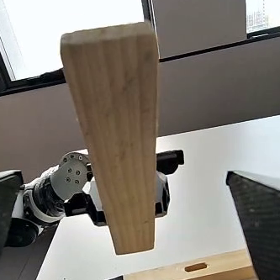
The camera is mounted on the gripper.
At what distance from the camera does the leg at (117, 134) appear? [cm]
~10.5 cm.
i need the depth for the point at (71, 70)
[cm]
~8.8 cm.
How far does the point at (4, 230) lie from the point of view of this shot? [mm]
~83 mm.
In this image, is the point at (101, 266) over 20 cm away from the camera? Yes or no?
Yes.
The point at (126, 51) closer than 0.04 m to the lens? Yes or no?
No.
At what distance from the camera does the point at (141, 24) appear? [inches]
~3.5 in.
